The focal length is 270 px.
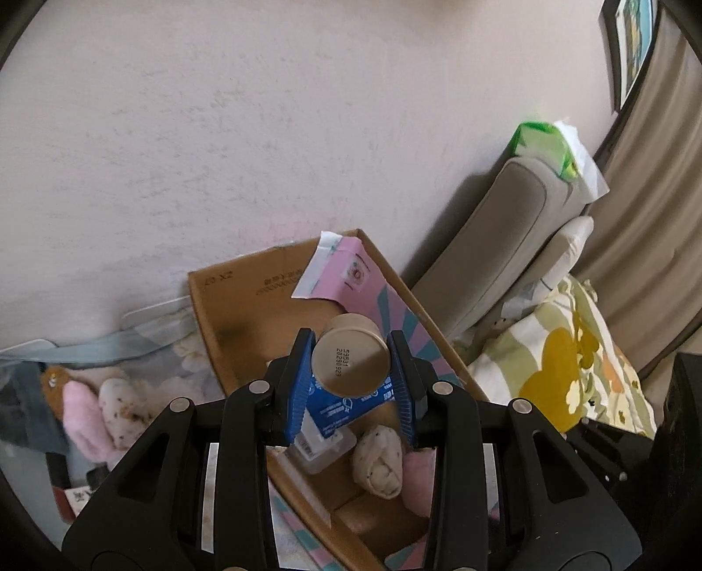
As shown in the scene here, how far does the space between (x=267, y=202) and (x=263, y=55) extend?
11.9 cm

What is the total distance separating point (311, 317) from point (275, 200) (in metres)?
0.15

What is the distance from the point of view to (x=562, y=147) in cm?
31.1

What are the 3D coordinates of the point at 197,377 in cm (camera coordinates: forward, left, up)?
(23.8, 16.1, -10.4)

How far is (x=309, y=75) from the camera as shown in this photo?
141 millimetres

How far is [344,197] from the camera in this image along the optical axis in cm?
25.5

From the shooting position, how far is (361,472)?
0.21 metres

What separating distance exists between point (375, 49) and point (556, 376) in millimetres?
644

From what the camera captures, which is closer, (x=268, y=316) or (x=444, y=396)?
(x=444, y=396)

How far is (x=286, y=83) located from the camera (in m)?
0.14

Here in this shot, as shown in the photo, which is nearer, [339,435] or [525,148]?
[339,435]

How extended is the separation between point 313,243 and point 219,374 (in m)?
0.16

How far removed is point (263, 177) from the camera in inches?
7.41

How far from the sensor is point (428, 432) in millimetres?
67

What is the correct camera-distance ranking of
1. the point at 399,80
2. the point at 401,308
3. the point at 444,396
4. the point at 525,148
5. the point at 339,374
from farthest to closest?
the point at 525,148, the point at 401,308, the point at 399,80, the point at 339,374, the point at 444,396

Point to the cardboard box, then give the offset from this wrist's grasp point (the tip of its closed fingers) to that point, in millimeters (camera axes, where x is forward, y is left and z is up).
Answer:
(228, 307), offset (117, 120, 6)

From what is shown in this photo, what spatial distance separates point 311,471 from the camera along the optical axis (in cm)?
19.2

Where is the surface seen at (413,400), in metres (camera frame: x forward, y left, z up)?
(0.075, -0.019, -0.037)
